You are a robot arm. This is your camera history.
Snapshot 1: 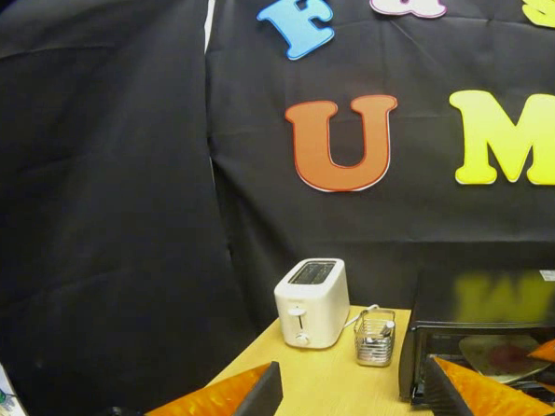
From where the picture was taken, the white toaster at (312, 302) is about 52.7 cm away.
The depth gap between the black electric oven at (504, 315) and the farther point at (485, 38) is 25.8 cm.
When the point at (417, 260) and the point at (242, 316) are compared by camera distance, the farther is the point at (242, 316).
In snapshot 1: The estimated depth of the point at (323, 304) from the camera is 52.4 cm.
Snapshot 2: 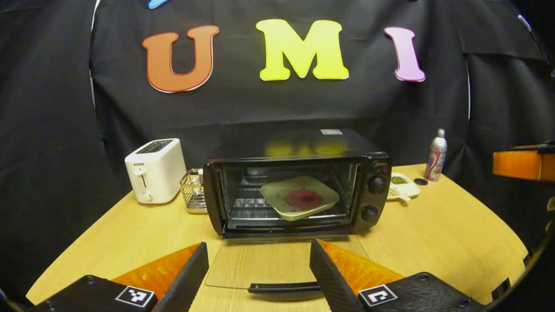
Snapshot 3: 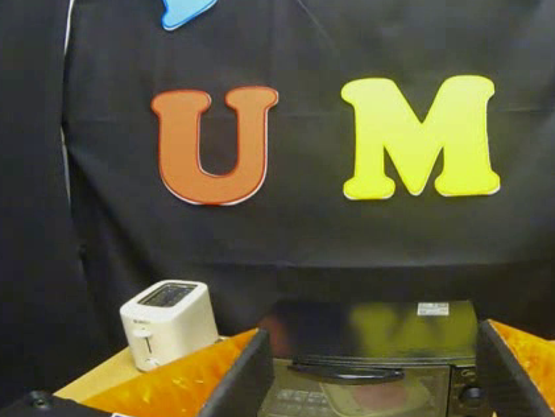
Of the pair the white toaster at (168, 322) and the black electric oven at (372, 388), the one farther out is the white toaster.
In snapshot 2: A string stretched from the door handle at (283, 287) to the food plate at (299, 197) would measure 21.5 cm.
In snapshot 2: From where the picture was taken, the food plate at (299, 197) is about 42.6 cm away.
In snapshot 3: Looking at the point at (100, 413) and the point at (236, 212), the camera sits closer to the point at (100, 413).
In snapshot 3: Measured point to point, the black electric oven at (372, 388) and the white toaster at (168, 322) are 36.2 cm apart.
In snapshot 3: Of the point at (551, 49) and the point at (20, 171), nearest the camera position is the point at (551, 49).
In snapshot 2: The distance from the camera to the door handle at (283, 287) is 24.7 cm.
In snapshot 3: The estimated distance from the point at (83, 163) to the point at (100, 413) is 100.0 cm.
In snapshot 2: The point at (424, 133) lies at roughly 75.6 cm from the camera.
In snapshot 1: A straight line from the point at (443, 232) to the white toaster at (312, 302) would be 39.1 cm long.
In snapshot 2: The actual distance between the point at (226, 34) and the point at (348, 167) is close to 64.8 cm.
